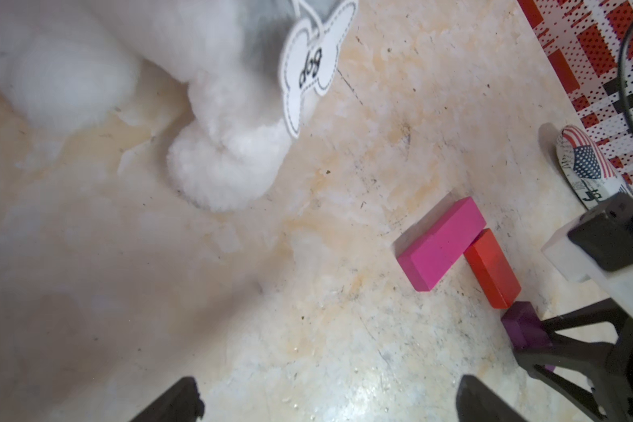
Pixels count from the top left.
Q: Current distance from fingertips to the plush dog? Report lengths in cm. Format: JSON
A: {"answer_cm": 16.4}
Q: What is the forward (approach-axis) distance from the jaw tips to the red block at pixel (x=486, y=257)? Report lengths in cm. Format: JSON
A: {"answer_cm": 13.4}
Q: Figure out the distance from the fingertips to the pink block at pixel (x=432, y=254). Report lengths in cm. Format: JSON
A: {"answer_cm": 13.9}
